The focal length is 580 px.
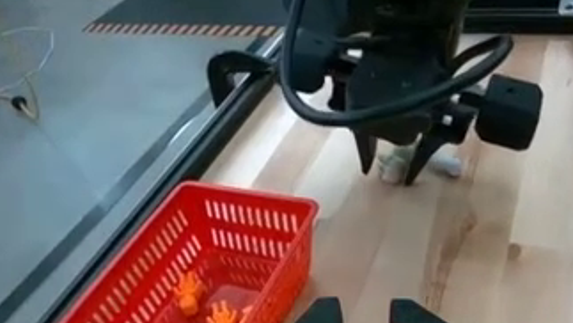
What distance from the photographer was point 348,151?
51.6cm

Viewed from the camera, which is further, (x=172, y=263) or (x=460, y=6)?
(x=172, y=263)

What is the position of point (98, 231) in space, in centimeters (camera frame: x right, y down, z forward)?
(-60.8, 23.0, 187.9)

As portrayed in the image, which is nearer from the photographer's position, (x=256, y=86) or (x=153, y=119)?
(x=256, y=86)

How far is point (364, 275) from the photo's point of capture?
0.394 meters

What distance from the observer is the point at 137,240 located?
1.263 ft

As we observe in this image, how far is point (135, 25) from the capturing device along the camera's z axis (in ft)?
10.730

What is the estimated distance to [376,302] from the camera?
0.373 m

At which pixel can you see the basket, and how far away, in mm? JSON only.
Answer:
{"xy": [194, 293], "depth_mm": 396}

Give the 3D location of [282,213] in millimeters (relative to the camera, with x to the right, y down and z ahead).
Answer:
(-2, 36, 393)

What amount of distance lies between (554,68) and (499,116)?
22.6cm

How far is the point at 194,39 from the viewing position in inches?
116.87

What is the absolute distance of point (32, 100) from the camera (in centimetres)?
276.8

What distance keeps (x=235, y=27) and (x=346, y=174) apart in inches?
102.81

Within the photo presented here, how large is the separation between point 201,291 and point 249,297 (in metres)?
0.034

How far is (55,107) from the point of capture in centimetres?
265.9

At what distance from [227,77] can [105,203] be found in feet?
4.843

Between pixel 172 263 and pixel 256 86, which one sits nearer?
pixel 172 263
